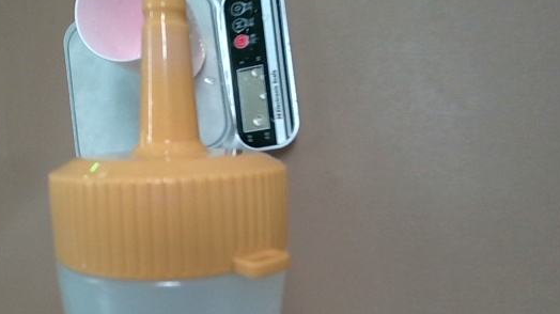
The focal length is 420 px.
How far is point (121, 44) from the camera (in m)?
0.27
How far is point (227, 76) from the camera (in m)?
0.35
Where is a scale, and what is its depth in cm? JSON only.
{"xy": [250, 62], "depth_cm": 34.6}
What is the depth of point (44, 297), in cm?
42.3
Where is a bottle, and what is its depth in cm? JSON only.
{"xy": [171, 309], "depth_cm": 8.4}
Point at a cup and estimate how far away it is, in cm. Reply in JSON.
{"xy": [112, 19], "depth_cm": 27.1}
